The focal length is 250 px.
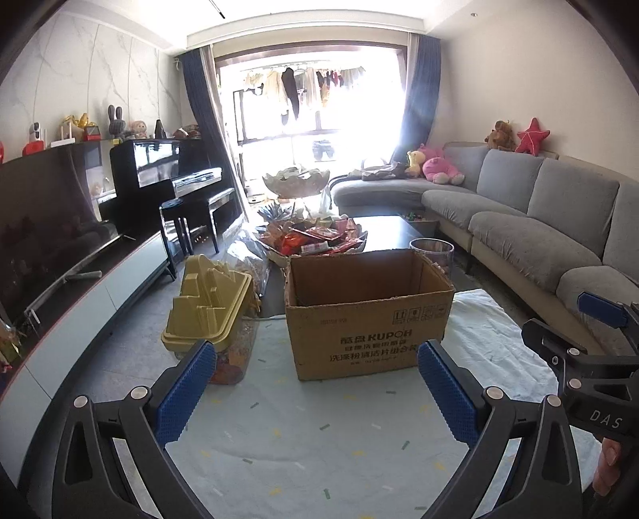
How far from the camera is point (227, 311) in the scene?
0.369 meters

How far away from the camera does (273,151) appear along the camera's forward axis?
12.699ft

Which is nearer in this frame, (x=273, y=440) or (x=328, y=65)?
(x=273, y=440)

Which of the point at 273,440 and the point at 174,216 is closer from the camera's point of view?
the point at 273,440

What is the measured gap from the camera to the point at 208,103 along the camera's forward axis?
6.669 feet

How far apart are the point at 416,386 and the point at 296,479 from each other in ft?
0.737

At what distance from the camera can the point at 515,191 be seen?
4.260 ft

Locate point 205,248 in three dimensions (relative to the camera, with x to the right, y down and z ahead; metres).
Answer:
(-1.015, -0.208, 2.076)

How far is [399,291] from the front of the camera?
1.500 ft

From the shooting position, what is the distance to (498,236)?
0.948 m

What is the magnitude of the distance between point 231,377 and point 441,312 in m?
0.338

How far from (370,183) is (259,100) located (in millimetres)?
2633

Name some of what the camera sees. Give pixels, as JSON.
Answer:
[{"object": "big blown-out balcony window", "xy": [319, 116]}]

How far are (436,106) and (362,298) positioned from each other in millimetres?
2979

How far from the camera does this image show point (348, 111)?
3113 mm

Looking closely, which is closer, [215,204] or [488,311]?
[488,311]

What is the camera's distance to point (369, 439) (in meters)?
0.264

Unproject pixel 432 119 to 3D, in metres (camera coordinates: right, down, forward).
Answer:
(1.376, -1.794, 2.262)
